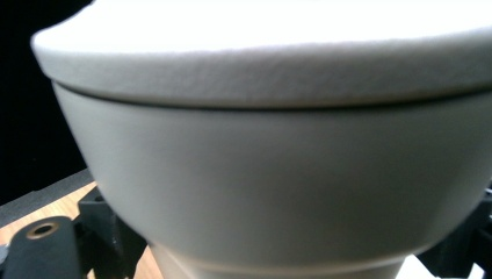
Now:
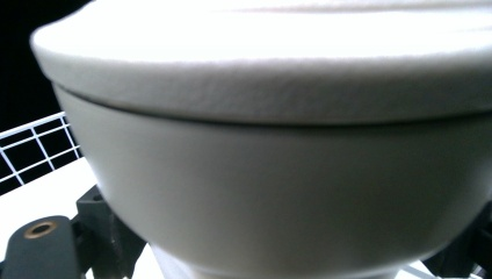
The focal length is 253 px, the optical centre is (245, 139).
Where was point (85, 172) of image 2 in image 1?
hidden
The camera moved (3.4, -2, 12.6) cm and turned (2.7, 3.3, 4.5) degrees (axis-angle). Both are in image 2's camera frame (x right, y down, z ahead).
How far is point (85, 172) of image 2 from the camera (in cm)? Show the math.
Match in image 1: hidden, so can't triangulate
Depth by eye ≈ 23.6 cm
